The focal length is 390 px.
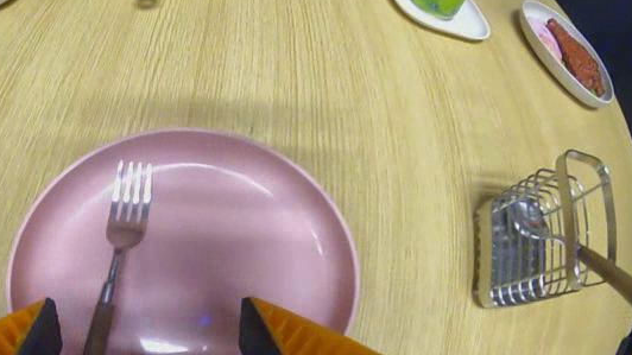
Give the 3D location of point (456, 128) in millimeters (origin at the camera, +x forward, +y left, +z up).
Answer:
(347, -136, 46)

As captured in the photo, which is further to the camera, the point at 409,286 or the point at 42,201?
the point at 409,286

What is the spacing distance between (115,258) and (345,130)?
0.667ft

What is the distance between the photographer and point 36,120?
0.783ft

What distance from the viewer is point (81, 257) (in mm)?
202

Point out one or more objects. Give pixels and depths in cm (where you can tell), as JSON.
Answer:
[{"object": "wire cutlery holder", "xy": [530, 243]}, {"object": "fork", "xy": [107, 287], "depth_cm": 19.6}, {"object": "pink plate", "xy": [259, 232], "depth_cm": 24.7}]

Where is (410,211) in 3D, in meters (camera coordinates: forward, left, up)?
(0.296, -0.075, -0.030)

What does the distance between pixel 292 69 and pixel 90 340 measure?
0.285 meters

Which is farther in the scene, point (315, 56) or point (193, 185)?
point (315, 56)

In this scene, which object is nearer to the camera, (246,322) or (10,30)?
(246,322)

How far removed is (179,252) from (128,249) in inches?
1.27

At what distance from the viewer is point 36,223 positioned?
0.187m

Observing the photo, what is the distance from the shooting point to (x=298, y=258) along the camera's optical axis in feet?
0.805

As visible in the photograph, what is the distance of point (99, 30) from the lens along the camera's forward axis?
0.982 feet

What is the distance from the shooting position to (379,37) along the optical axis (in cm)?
38.1

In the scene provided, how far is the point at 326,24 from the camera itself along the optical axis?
373mm

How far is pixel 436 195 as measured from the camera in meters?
0.308

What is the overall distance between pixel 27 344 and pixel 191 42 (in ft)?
1.024
